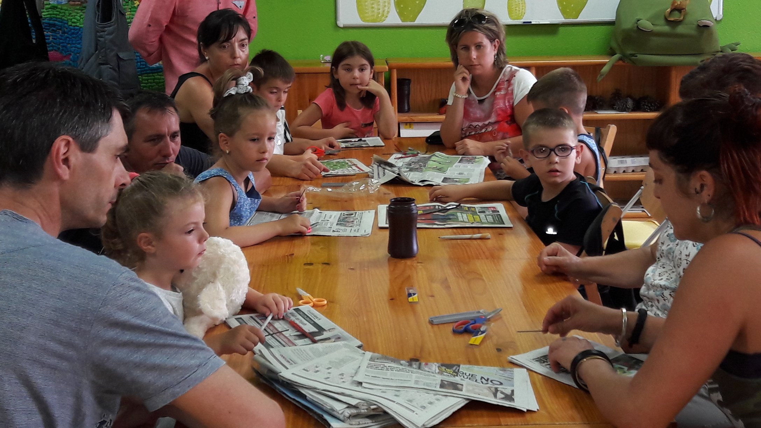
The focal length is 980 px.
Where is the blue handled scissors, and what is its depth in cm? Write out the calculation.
Position in the image: (474, 323)
Edge pixels: (453, 331), (501, 310)
Size in pixels = sqrt((501 - 453)**2 + (331 - 310)**2) = 52 px
Physical size ~ 11.3 cm
Depth = focal length * physical size / size in pixels = 980 * 11.3 / 52 = 213.0 cm
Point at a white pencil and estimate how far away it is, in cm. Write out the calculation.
Position in the image: (467, 236)
Edge pixels: (438, 237), (491, 236)
Size in pixels = sqrt((491 - 438)**2 + (237 - 236)**2) = 53 px
Physical size ~ 14.3 cm
Depth = focal length * physical size / size in pixels = 980 * 14.3 / 53 = 264.4 cm
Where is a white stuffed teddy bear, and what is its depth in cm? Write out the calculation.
Position in the image: (215, 286)
Edge pixels: (193, 335), (232, 241)
Size in pixels = sqrt((232 - 193)**2 + (335 - 241)**2) = 102 px
Physical size ~ 22.7 cm
Depth = focal length * physical size / size in pixels = 980 * 22.7 / 102 = 218.1 cm
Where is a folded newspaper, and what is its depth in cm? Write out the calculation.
Position in the image: (450, 380)
Edge pixels: (360, 368), (532, 392)
Size in pixels = sqrt((532 - 360)**2 + (392 - 368)**2) = 174 px
Physical size ~ 33.2 cm
Depth = focal length * physical size / size in pixels = 980 * 33.2 / 174 = 187.0 cm
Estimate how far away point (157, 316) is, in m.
1.645
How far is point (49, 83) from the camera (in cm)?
179.7
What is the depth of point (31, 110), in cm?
175.7
